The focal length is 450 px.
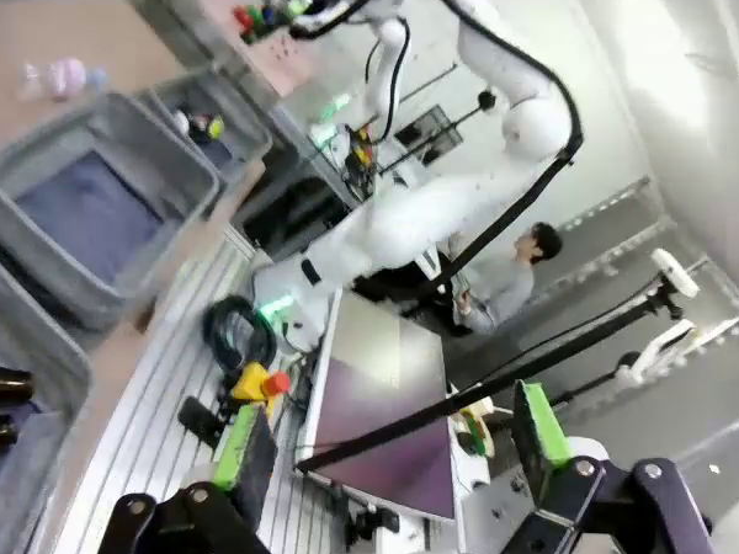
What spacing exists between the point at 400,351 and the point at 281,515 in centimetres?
56.9

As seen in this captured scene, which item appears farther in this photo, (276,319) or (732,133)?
(732,133)

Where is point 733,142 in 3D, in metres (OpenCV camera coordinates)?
(1.945, -0.738, 1.735)

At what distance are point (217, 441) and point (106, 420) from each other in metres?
0.292

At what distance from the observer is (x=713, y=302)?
2.323 m

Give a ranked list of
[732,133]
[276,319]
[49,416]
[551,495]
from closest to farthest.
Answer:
[551,495], [49,416], [276,319], [732,133]

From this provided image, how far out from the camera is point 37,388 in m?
0.329

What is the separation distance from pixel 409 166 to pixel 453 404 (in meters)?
2.292

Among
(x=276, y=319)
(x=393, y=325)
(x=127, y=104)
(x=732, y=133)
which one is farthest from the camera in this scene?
(x=732, y=133)

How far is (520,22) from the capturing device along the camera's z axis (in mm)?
2779

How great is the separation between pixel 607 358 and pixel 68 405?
9.753 feet

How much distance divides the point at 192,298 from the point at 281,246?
1.343 meters

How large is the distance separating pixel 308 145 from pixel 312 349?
3.441 ft

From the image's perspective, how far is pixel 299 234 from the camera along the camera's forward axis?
2140 mm

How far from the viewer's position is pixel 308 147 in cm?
176.1

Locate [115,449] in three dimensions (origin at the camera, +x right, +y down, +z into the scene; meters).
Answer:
(-0.346, 0.232, 0.505)

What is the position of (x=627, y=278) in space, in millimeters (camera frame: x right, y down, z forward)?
(1892, 5, 2899)

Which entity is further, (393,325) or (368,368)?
(393,325)

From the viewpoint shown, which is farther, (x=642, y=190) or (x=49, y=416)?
(x=642, y=190)

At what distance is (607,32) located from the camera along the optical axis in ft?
8.156

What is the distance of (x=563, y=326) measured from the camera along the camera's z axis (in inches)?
117.09

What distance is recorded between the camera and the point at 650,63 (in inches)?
85.88

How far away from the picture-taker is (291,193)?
91.61 inches
